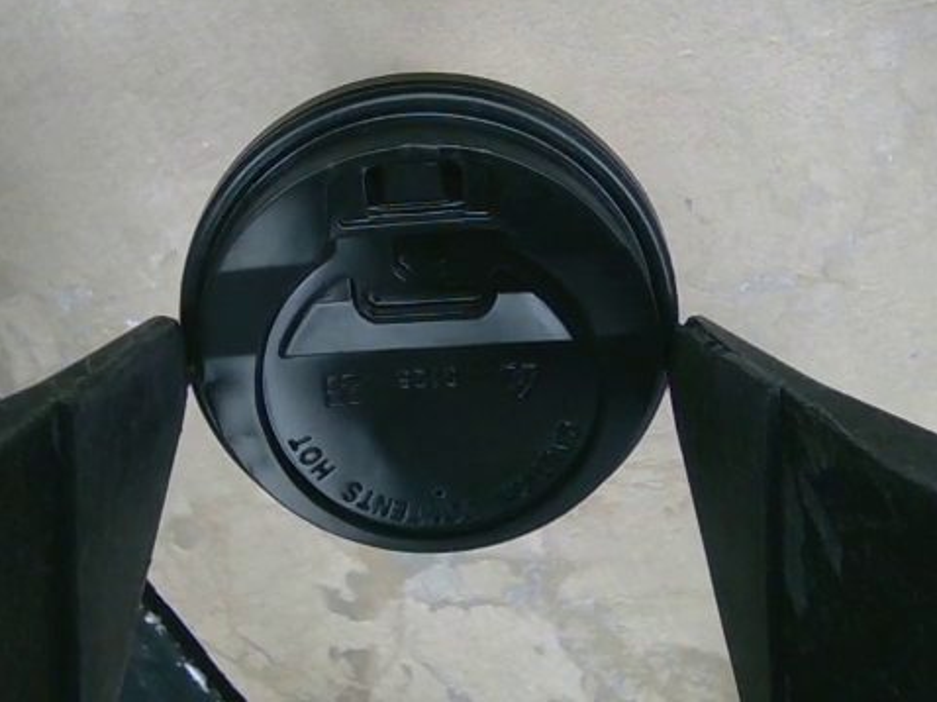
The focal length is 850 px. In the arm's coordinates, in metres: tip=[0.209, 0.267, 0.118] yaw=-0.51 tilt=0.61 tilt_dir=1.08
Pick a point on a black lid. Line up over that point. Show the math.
Black lid: at (430, 281)
Where the gripper would land: (428, 331)
Gap right in the image ≈ 0.001 m
Gap up in the image ≈ 0.011 m
Image right, in the arm's axes = (cos(yaw), sin(yaw)) = (cos(-0.51), sin(-0.51)) = (0.873, -0.488)
Image up, in the arm's axes = (-sin(yaw), cos(yaw)) = (0.488, 0.873)
Move = gap right * image right + gap up * image up = 0.001 * (0.873, -0.488) + 0.011 * (0.488, 0.873) = (0.006, 0.009) m
Goal = tip + move = (0.209, 0.267) + (0.006, 0.009) = (0.215, 0.276) m
Distance to move = sqrt(0.006^2 + 0.009^2) = 0.011 m
Lined up before moving (within 0.02 m)? 0.011 < 0.02, so yes
